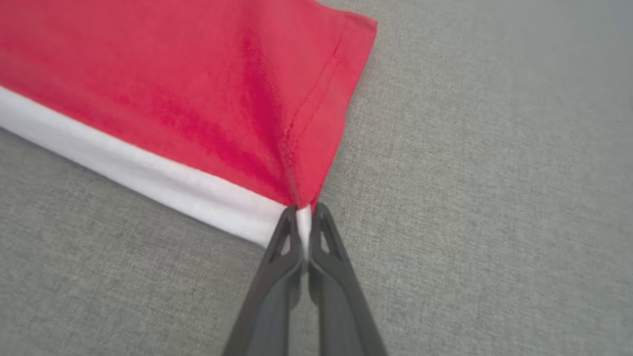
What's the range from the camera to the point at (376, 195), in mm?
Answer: about 138 millimetres
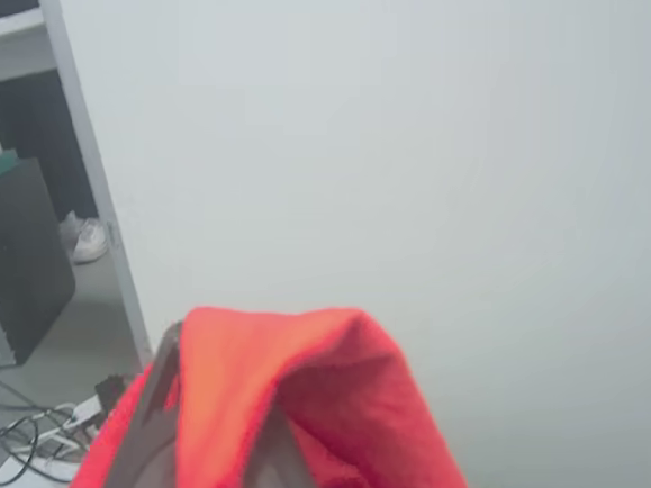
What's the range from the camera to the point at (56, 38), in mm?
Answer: about 598 millimetres
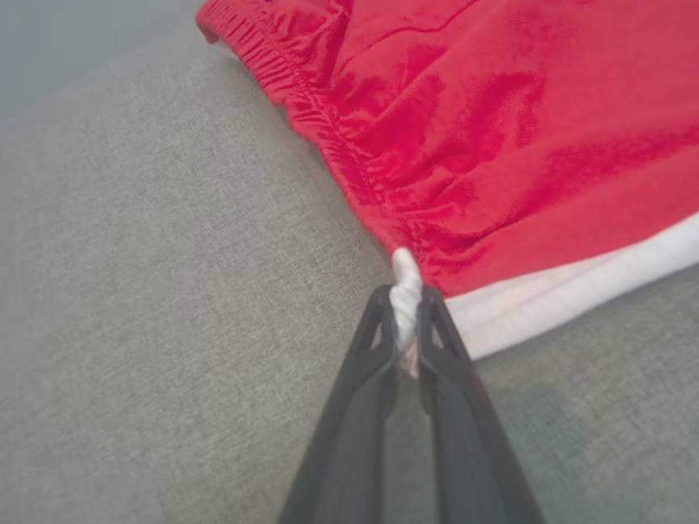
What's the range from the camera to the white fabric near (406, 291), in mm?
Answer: about 100 millimetres
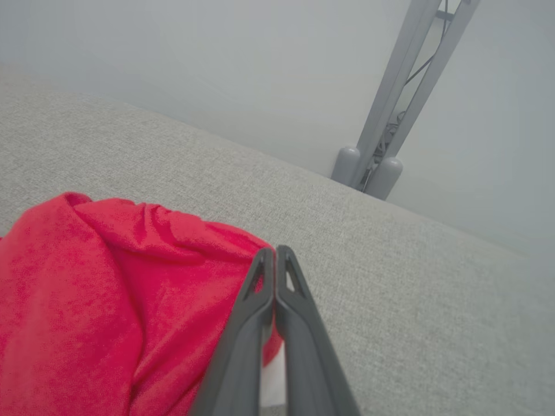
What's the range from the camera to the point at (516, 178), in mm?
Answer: about 425 millimetres
